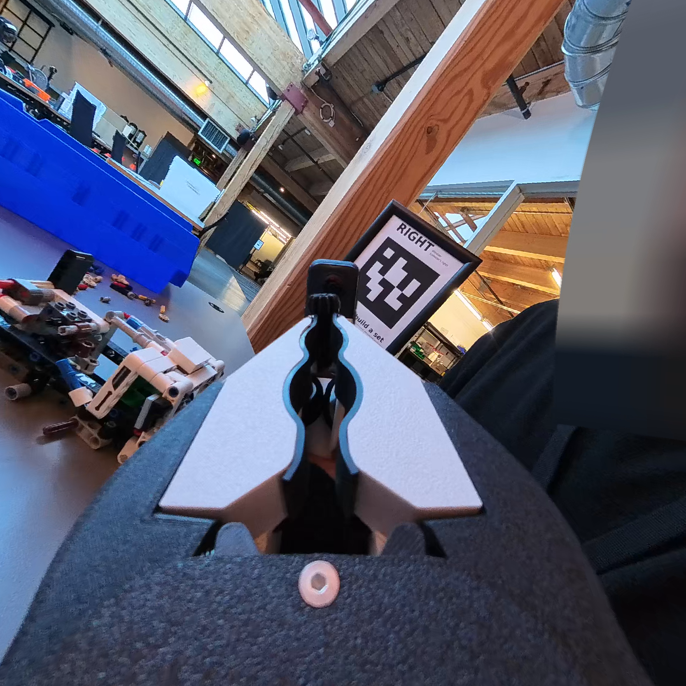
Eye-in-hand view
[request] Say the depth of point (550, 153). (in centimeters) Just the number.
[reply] 239.2
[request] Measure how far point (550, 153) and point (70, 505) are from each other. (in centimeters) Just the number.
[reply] 303.7
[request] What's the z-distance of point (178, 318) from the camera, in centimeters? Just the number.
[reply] 44.3
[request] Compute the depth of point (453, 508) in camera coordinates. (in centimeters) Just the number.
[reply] 6.4
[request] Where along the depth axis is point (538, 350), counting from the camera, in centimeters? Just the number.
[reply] 33.8
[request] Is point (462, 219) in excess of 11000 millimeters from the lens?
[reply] no
